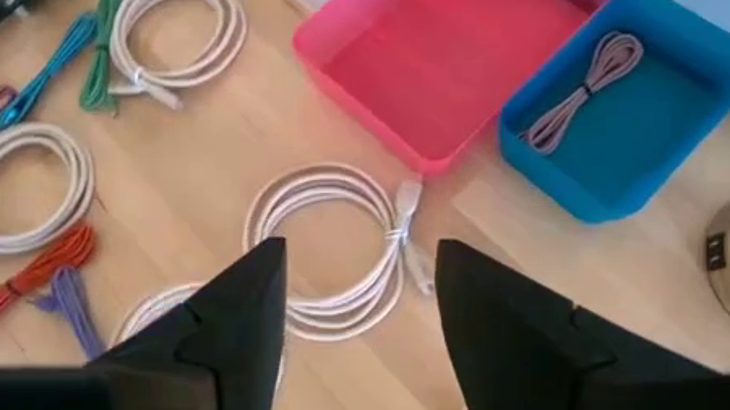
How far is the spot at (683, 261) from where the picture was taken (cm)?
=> about 45.8 cm
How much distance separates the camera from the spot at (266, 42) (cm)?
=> about 54.8 cm
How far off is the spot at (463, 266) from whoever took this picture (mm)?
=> about 94 mm
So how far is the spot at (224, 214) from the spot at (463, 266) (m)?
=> about 0.429 m
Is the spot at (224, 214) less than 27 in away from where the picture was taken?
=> yes
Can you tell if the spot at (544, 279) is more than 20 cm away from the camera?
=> yes
